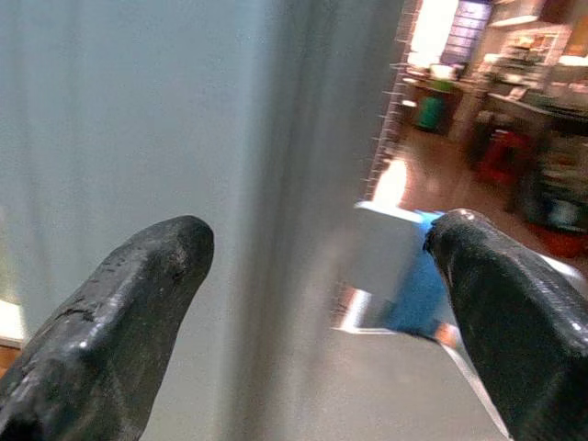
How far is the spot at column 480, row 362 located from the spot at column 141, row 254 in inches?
My estimate is 2.9 inches.
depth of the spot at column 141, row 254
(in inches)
I'd say 2.8 inches.
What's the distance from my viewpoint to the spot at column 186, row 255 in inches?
3.3 inches or so.
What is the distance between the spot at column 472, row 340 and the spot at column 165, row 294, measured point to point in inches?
It comes to 2.7 inches.
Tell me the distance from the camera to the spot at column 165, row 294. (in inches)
That's 3.0 inches.
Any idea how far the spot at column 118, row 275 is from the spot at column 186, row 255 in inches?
0.7 inches or so.
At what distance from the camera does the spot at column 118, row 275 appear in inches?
It's roughly 2.6 inches from the lens.
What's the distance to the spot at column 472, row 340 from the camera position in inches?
Maybe 3.2 inches.
